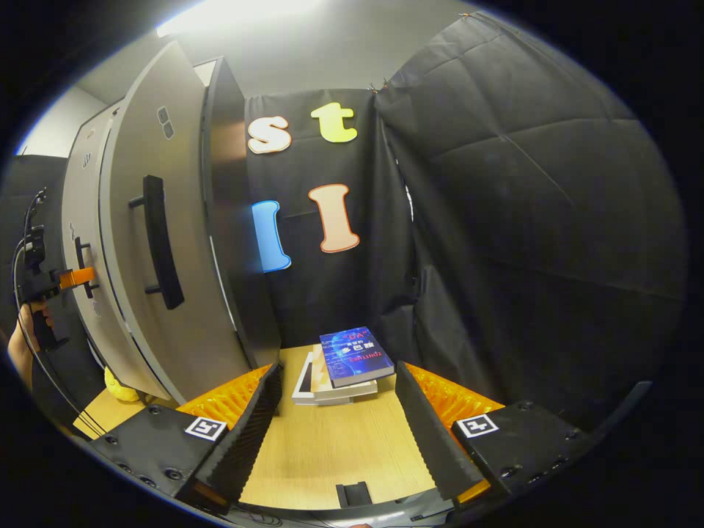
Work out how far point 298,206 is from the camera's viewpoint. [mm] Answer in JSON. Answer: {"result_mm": 357}
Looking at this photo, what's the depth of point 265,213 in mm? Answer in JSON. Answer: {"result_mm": 336}
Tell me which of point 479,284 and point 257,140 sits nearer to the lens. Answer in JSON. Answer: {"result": "point 479,284"}
